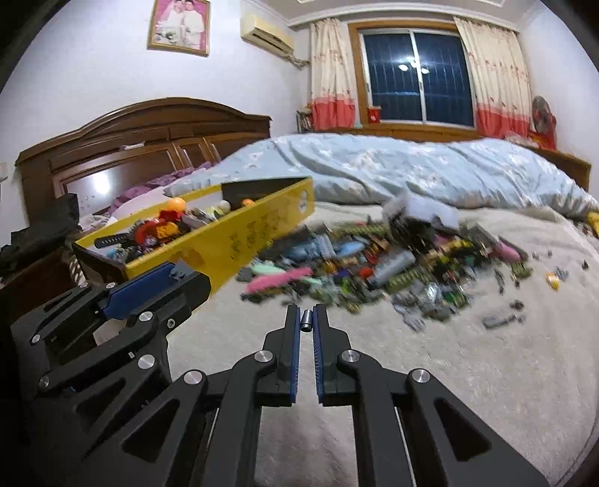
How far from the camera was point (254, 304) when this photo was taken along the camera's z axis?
0.832 feet

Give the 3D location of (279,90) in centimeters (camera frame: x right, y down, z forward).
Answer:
(-28.0, -180.2, 211.6)

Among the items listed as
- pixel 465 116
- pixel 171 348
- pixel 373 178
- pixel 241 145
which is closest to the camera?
pixel 171 348

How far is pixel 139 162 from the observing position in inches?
35.43

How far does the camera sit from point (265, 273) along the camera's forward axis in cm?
29.2

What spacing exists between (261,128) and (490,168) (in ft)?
6.240

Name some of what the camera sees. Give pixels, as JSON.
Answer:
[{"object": "blanket", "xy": [487, 375]}]

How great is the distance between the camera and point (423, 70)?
1877mm

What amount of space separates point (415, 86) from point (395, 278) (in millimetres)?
3006

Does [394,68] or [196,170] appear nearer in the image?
[196,170]

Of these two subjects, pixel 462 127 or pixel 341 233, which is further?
pixel 462 127

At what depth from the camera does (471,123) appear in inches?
74.90

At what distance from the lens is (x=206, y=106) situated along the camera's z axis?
128.5 centimetres

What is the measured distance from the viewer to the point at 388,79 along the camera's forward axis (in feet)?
7.043

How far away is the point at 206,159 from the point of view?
1286mm

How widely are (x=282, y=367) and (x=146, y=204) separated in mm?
949

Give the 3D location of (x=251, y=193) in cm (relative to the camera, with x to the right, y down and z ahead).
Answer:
(-15.9, -16.9, 65.2)

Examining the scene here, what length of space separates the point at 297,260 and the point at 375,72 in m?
3.084
